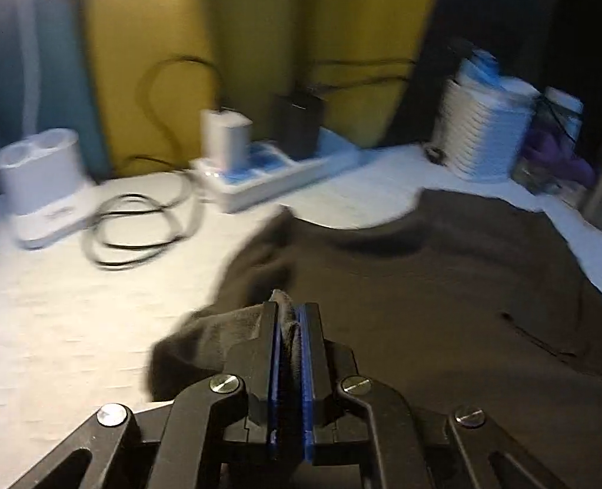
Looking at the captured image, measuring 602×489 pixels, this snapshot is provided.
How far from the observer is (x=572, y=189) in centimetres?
43.6

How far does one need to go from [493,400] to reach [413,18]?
37.8cm

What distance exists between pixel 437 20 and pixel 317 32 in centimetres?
16.1

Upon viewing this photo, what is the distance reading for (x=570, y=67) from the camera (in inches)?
25.13

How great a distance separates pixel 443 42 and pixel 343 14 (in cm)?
14.5

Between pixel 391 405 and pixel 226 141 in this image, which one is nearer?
pixel 391 405

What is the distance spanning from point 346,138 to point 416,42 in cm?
16.3

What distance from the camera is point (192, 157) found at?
387 mm

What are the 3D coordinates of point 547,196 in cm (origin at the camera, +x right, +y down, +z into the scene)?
(36.4, -6.4, 43.3)

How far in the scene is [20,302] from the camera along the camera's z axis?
0.232m

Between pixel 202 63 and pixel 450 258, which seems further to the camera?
pixel 450 258

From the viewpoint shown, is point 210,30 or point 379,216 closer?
point 210,30

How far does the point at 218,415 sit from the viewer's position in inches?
2.74

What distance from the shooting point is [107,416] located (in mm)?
64

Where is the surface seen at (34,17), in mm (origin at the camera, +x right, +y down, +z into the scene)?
(-226, -186, 192)

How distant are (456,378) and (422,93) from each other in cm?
36.4

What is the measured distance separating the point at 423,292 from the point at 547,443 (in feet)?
0.568

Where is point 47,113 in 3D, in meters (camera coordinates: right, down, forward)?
(-0.252, -0.126, 0.272)

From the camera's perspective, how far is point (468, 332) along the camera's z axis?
267mm

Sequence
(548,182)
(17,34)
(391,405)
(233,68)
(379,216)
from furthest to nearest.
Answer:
(548,182) > (379,216) > (233,68) > (17,34) > (391,405)

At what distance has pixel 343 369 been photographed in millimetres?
87

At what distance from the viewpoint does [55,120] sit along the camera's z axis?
28.3 cm

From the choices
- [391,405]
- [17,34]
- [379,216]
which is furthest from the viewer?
[379,216]
